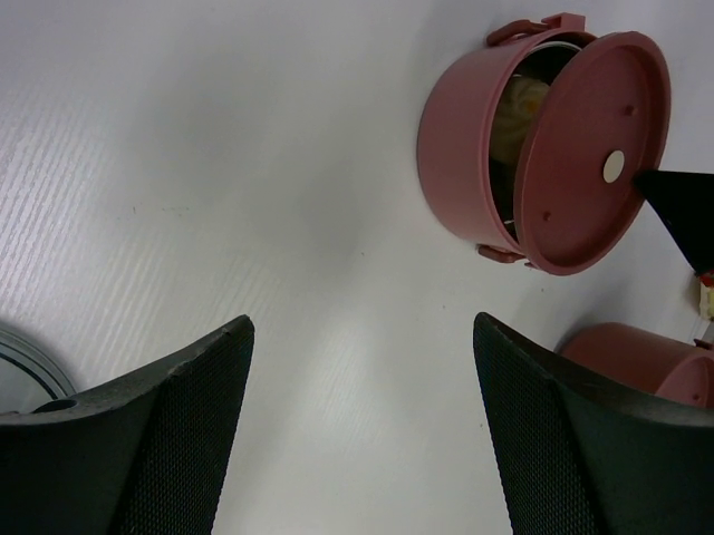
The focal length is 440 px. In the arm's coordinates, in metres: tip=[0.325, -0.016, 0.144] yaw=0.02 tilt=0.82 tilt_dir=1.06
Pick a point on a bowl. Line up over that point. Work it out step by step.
Bowl: at (452, 145)
Spot straight below the gripper: (255, 261)
Offset right in the image ~ 0.113 m
Offset up in the image ~ 0.069 m
Image right, in the arm's axes = (cos(yaw), sin(yaw)) = (cos(0.02), sin(0.02)) = (1.000, 0.020)
Image up, in the arm's axes = (-sin(yaw), cos(yaw)) = (-0.020, 1.000)
Move = offset right * image right + offset up * image up = 0.113 * (1.000, 0.020) + 0.069 * (-0.020, 1.000) = (0.112, 0.071) m
Goal = tip + move = (0.325, -0.016) + (0.112, 0.071) = (0.437, 0.055) m
Distance to move = sqrt(0.112**2 + 0.071**2) = 0.133 m
Lined up to begin with (within 0.02 m)? 0.133 >= 0.02, so no
